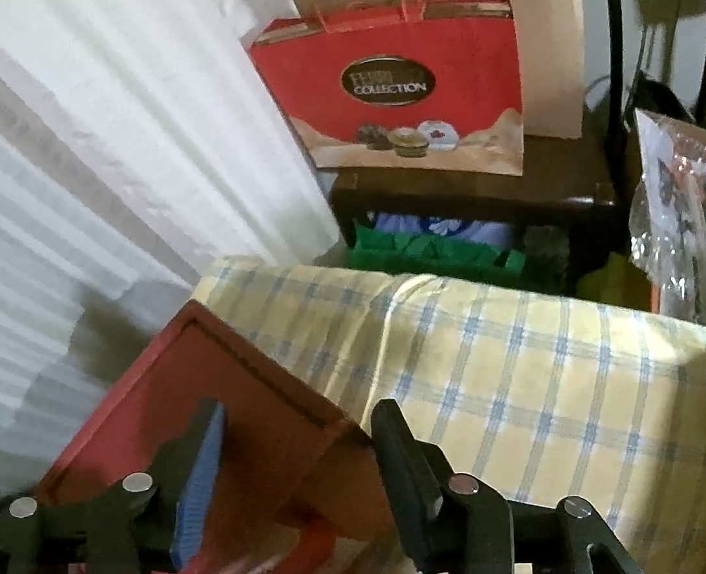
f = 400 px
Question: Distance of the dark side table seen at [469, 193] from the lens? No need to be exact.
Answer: The depth is 49 centimeters.

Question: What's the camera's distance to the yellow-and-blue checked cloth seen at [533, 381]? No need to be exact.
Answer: Roughly 19 centimeters from the viewpoint.

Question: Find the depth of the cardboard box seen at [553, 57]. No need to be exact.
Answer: Roughly 38 centimeters.

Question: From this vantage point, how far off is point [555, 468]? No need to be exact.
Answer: Its depth is about 17 centimeters.

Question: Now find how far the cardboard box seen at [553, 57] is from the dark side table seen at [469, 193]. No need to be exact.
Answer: Just about 22 centimeters.

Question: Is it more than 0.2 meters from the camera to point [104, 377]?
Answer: yes

